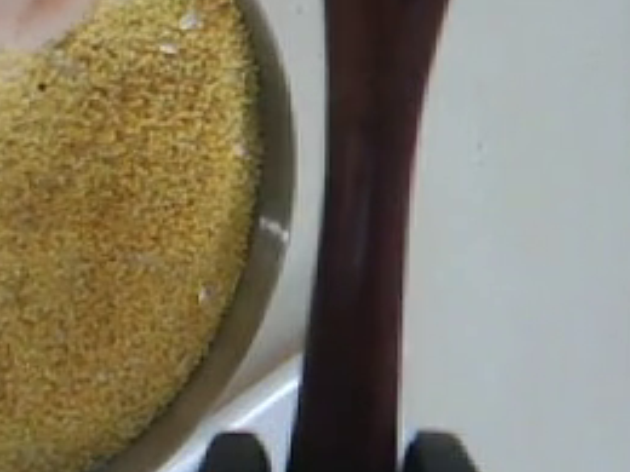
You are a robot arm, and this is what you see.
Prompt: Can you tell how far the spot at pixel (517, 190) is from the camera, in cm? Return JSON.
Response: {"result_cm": 48.6}

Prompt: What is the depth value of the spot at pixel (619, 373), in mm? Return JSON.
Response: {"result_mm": 589}

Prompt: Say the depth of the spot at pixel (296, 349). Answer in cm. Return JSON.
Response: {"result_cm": 41.7}

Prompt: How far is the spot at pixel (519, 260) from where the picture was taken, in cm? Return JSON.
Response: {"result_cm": 50.1}

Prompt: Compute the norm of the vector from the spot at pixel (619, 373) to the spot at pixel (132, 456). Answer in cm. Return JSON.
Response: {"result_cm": 35.8}

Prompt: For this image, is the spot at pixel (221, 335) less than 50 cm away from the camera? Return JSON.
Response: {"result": true}

